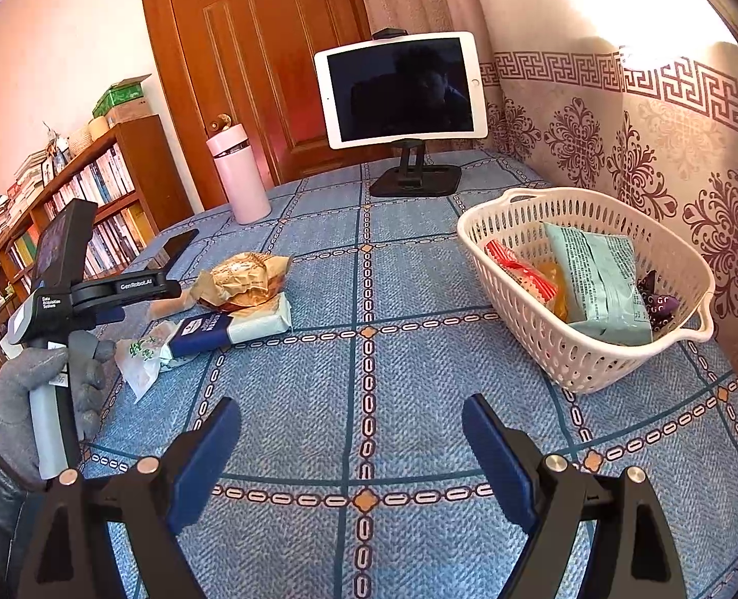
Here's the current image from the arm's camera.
Between the pale green packet at (595, 276) and the white basket at (585, 353), the object deeper in the scene is the pale green packet.
The picture puts the surface at (322, 154) at a depth of 999 millimetres.
From the lens, the surface at (186, 522) is about 54 millimetres away.
Between the surface at (149, 308) and the surface at (448, 160), the one that comes first in depth is the surface at (149, 308).
From the camera's viewpoint, the closer of the surface at (123, 428) and the surface at (334, 456) is the surface at (334, 456).
Taking depth into account, the pale green packet at (595, 276) and the surface at (334, 456) are 193 millimetres apart.
The estimated depth of the surface at (146, 309) from the camera is 339 millimetres.
